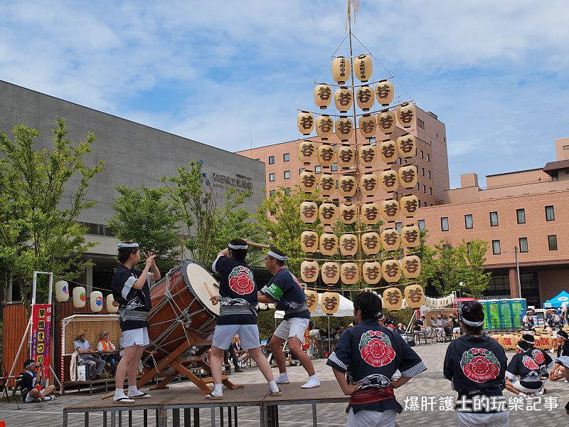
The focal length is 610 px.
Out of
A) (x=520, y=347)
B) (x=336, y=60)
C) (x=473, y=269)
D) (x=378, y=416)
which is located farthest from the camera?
(x=473, y=269)

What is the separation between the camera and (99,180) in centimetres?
3453

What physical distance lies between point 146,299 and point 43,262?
11.5 metres

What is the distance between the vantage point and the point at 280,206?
125 feet

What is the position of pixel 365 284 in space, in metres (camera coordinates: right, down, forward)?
(5.73, 5.02, 43.00)

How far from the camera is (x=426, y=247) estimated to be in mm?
55156

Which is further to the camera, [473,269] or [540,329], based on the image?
[473,269]

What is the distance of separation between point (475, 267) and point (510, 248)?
8.37m

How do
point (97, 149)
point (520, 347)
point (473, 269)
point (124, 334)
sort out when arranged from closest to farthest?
point (124, 334) → point (520, 347) → point (97, 149) → point (473, 269)

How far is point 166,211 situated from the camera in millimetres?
33000

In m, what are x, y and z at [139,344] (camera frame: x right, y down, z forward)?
(-1.77, 1.60, 7.38)

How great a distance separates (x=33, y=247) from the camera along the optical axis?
61.6 feet

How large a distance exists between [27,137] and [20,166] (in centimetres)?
90

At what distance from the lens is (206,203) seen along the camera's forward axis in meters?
29.5

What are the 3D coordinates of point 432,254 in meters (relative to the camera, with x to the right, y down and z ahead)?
(13.78, 3.80, 56.34)

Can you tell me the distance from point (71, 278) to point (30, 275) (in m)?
1.44

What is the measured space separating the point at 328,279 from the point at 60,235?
934 cm

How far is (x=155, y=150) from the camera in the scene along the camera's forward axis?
38.8 meters

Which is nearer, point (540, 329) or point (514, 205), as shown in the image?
point (540, 329)

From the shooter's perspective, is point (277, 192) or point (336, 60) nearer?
point (336, 60)

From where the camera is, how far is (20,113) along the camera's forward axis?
3053 cm

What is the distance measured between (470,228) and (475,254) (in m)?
9.41

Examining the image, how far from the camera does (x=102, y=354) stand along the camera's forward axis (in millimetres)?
18891
